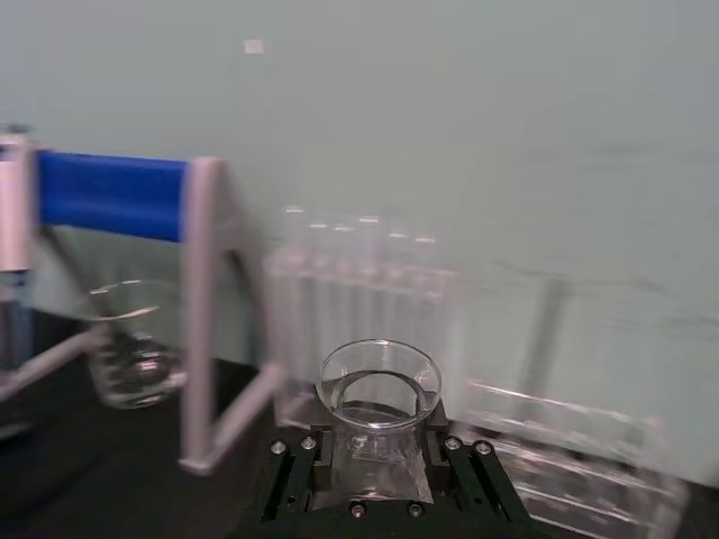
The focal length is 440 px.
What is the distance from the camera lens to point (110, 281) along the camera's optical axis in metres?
0.609

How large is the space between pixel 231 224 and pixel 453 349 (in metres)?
0.242

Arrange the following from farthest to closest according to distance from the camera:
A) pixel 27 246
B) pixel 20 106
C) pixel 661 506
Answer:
1. pixel 20 106
2. pixel 27 246
3. pixel 661 506

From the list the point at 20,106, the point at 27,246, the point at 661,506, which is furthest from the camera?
the point at 20,106

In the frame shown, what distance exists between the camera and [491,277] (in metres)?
0.395

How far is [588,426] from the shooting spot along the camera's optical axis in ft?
1.319

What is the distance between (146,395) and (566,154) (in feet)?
1.559

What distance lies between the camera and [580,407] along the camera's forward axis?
40.5cm

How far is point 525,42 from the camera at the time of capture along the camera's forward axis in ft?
1.037

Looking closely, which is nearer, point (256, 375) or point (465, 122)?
point (465, 122)

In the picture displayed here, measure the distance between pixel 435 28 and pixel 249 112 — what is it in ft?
0.616

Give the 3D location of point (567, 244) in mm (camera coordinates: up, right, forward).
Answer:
(21, 172, 359)

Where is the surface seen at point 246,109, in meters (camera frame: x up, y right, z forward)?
(0.154, -0.106, 0.423)

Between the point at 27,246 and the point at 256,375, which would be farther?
the point at 256,375

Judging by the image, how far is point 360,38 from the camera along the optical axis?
358 mm

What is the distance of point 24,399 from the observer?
19.49 inches

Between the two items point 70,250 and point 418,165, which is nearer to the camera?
point 418,165

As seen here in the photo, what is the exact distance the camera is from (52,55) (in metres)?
0.486

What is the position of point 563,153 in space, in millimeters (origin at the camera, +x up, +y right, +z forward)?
(89, 157, 335)

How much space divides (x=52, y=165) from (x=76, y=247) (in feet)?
0.727

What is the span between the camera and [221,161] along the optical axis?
362mm

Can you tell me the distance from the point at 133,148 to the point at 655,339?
552 mm

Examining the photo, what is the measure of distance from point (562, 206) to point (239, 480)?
36.3 cm
